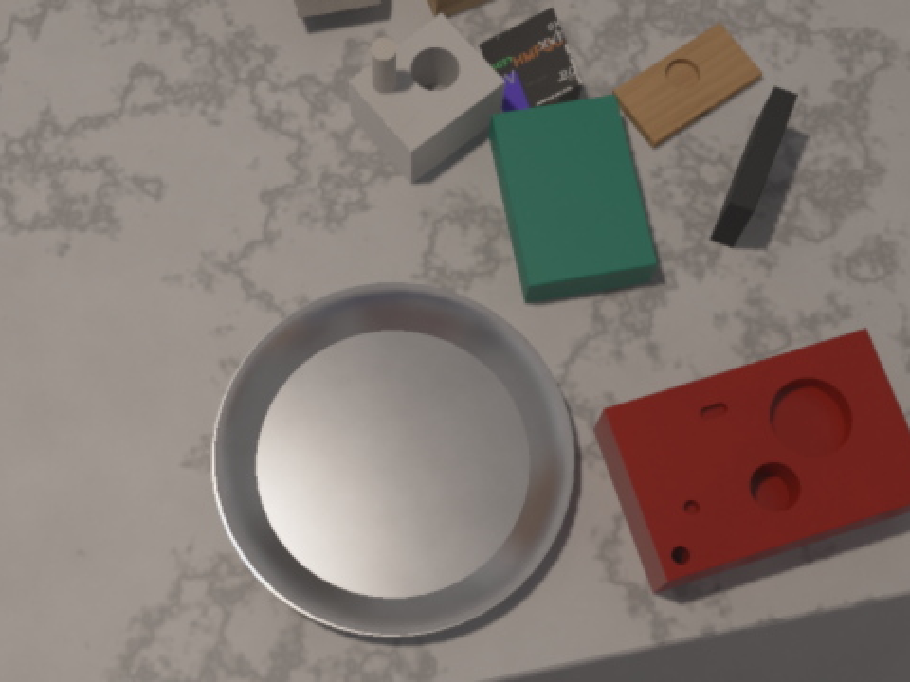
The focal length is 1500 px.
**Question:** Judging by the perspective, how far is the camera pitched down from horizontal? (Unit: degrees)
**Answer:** 73

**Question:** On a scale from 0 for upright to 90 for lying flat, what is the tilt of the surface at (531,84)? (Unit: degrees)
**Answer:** 65

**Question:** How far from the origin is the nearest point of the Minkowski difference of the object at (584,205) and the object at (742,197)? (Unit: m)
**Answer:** 0.05

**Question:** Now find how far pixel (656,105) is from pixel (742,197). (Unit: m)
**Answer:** 0.11

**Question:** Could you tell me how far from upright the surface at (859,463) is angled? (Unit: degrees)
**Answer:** 90

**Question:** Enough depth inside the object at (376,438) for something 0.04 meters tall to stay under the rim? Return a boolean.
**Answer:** False

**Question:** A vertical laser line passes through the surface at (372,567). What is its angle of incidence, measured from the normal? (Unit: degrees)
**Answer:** 0

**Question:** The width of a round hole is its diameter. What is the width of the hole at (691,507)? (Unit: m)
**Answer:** 0.01

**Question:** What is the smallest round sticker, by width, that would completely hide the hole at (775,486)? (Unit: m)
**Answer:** 0.03

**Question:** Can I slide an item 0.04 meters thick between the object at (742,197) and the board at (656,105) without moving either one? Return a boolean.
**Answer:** False

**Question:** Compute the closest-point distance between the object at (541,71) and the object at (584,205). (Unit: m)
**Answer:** 0.01

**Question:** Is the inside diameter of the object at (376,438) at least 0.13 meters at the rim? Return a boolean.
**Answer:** True

